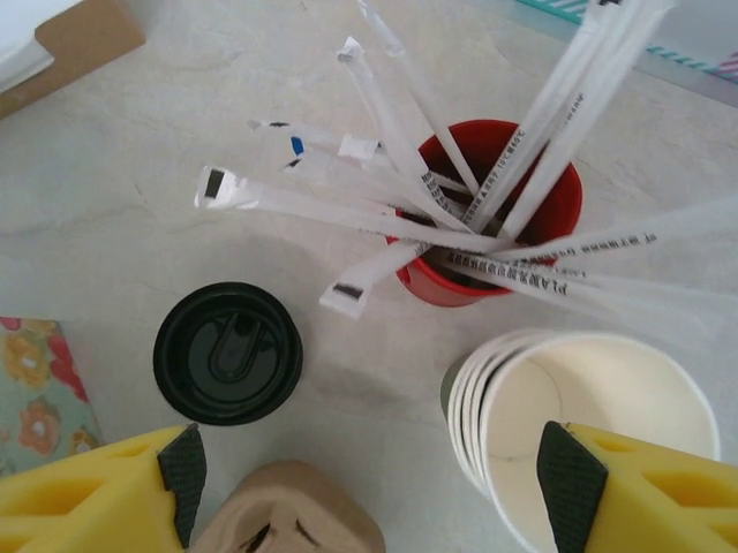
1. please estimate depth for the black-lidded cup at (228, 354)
29.7 cm from the camera.
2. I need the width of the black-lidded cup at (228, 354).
Approximately 9.2 cm.
